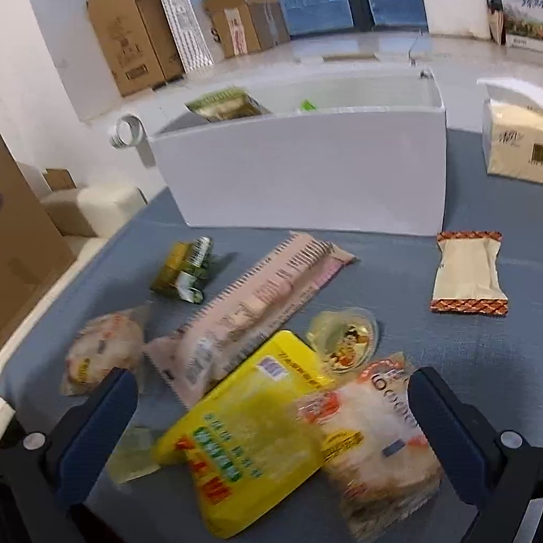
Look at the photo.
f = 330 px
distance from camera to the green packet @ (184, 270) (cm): 27.9
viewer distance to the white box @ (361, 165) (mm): 244
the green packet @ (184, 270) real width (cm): 4.1
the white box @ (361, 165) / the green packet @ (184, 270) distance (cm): 17.4
